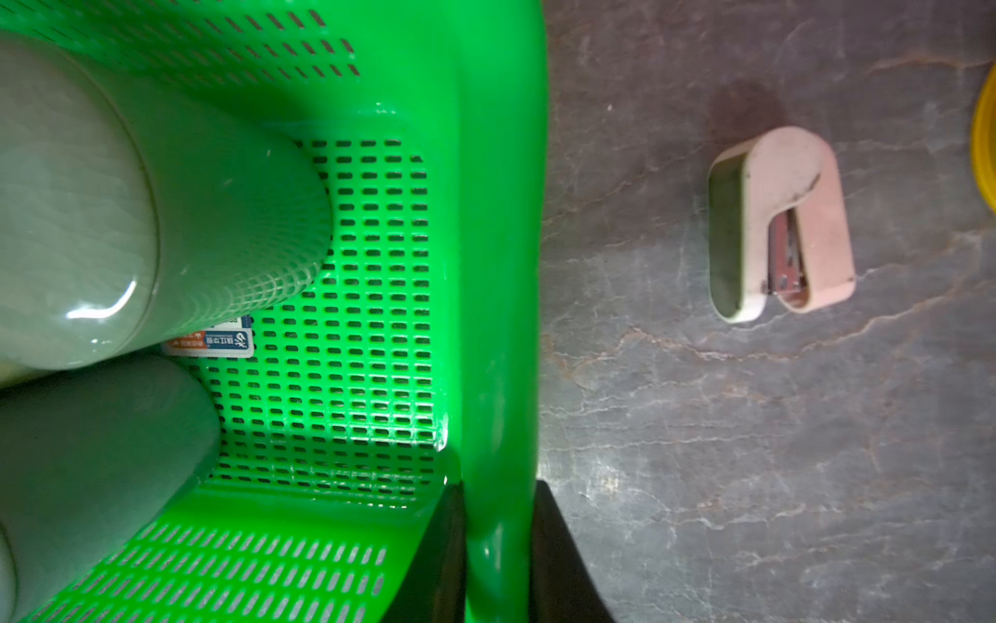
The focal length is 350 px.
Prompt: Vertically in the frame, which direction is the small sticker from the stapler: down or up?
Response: down

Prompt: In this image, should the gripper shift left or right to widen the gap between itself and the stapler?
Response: left

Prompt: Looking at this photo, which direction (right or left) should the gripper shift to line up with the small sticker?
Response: left

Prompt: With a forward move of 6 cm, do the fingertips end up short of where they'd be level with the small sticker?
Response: yes

